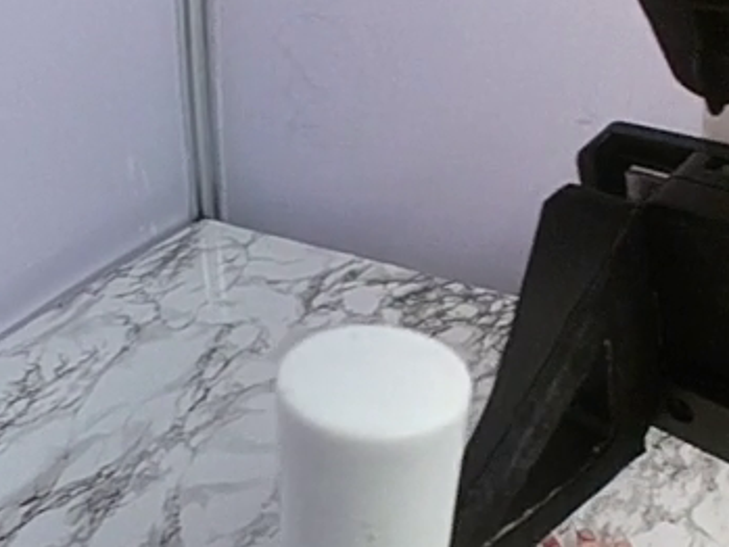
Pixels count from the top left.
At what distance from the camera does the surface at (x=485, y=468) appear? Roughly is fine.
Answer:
Maybe 11 centimeters.
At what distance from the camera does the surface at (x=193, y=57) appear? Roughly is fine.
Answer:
Maybe 79 centimeters.
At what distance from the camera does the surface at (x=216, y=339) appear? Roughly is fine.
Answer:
Maybe 61 centimeters.
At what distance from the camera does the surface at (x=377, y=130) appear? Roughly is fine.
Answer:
Maybe 75 centimeters.
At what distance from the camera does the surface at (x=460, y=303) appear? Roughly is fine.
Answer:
Maybe 67 centimeters.
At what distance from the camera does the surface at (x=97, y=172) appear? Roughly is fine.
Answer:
Maybe 72 centimeters.
